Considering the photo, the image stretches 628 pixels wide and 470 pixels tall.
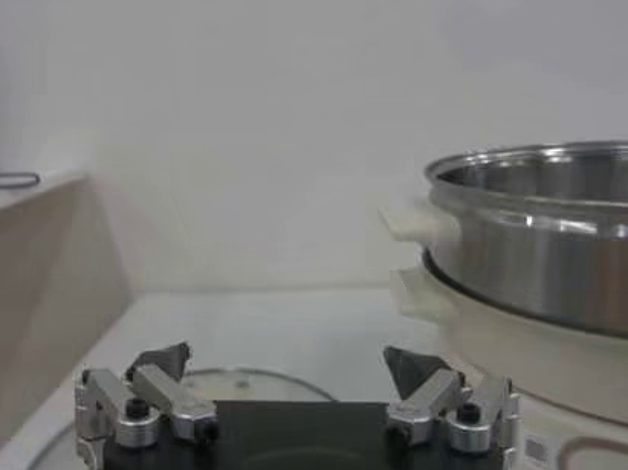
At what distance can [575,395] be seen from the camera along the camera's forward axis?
297mm

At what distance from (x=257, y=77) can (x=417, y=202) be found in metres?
0.380

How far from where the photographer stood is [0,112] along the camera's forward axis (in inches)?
27.53

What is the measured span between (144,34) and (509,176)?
1.672 feet

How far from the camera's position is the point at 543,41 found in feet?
2.212

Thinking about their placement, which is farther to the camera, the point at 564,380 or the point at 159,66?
the point at 159,66

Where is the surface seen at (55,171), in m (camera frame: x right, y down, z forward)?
(-0.377, -0.092, 0.700)

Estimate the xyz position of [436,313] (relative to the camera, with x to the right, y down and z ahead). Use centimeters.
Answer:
(8.4, 5.5, 36.1)

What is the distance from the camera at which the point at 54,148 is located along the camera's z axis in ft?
2.327

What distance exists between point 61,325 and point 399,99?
0.606m

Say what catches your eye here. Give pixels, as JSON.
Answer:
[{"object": "cover", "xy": [237, 383]}]

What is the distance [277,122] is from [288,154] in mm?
47

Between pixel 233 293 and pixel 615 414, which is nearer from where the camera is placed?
pixel 615 414

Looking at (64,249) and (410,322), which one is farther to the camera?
(64,249)

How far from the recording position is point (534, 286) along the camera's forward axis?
300mm

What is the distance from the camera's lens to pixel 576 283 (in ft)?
0.929

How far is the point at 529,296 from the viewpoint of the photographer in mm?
304

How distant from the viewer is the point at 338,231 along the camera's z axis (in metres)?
0.729
